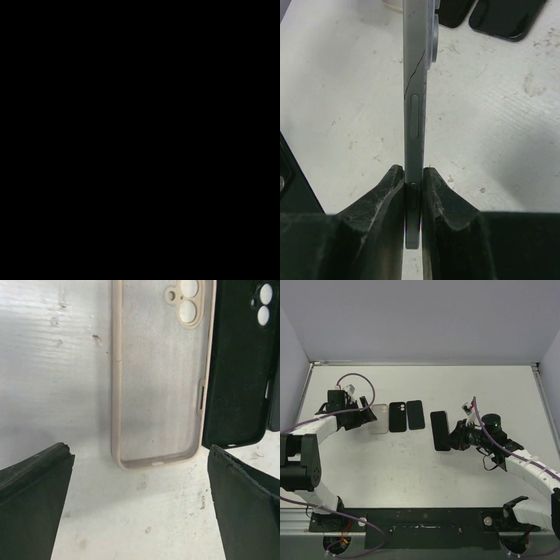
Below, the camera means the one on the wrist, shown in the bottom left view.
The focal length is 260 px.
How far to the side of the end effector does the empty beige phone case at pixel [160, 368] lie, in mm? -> right 15 millimeters
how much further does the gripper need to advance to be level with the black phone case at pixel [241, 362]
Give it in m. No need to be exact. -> 0.10 meters
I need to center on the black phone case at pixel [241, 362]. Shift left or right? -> right
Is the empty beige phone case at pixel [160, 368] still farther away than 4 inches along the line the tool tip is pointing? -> no
